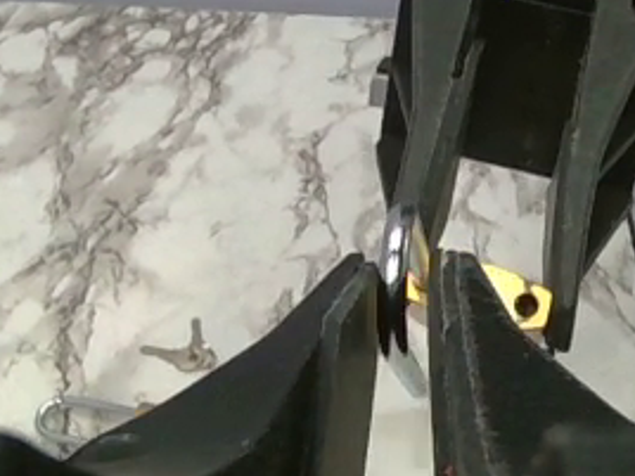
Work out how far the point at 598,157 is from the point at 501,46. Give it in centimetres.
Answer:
5.9 cm.
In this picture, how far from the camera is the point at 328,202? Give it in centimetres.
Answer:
59.3 cm.
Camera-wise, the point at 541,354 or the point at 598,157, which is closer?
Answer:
The point at 541,354.
